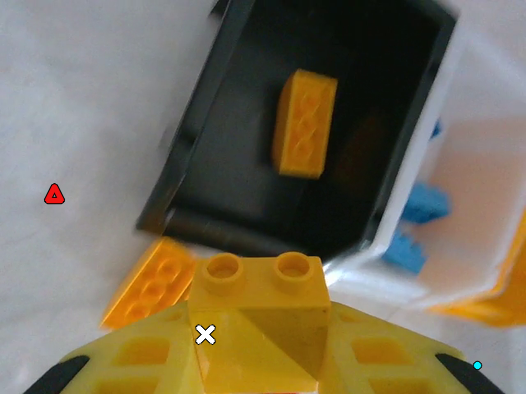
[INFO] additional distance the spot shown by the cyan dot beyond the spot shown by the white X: 29.9 centimetres
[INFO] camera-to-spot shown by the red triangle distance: 19.1 centimetres
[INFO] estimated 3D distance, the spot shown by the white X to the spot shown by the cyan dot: 43.4 centimetres
